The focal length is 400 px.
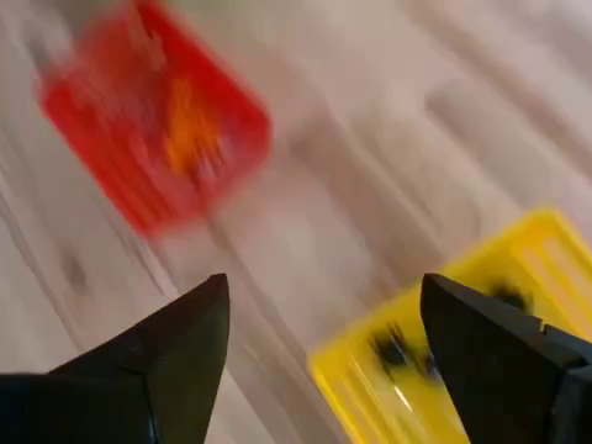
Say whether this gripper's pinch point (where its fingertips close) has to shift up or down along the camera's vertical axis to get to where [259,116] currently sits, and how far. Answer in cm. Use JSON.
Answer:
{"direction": "up", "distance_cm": 8.8}

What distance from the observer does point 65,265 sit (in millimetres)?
323

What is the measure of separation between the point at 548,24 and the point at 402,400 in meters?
0.274

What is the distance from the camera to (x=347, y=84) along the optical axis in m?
0.299

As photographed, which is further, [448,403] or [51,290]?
[51,290]

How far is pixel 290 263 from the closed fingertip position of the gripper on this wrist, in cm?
17.7

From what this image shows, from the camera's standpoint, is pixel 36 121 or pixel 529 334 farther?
pixel 36 121

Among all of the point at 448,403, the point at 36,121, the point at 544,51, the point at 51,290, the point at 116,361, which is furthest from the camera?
the point at 36,121

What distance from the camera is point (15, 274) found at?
0.332m

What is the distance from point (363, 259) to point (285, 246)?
0.183ft

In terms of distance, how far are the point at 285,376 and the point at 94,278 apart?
6.74 inches

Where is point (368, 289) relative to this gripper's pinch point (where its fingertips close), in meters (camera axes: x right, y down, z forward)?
(0.039, 0.027, 0.162)

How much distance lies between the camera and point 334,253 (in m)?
0.280

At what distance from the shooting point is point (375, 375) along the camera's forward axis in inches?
10.21

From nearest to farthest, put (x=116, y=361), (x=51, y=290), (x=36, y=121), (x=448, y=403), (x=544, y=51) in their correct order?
(x=116, y=361) → (x=448, y=403) → (x=544, y=51) → (x=51, y=290) → (x=36, y=121)

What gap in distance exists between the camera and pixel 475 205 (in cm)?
26.6

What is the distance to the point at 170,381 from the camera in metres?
0.066

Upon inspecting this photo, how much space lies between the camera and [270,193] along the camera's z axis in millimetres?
297

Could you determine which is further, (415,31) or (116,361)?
(415,31)

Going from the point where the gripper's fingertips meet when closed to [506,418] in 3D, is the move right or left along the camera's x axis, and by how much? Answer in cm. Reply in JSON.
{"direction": "right", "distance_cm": 2.7}

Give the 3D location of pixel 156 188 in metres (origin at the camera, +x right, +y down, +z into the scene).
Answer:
(-0.110, -0.027, 0.311)

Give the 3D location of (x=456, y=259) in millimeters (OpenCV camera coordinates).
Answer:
(106, 25, 263)

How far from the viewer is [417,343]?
0.257 meters

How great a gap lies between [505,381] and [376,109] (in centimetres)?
24.8

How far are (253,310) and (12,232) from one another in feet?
0.745

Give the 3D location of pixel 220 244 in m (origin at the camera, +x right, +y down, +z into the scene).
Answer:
(-0.057, 0.017, 0.299)
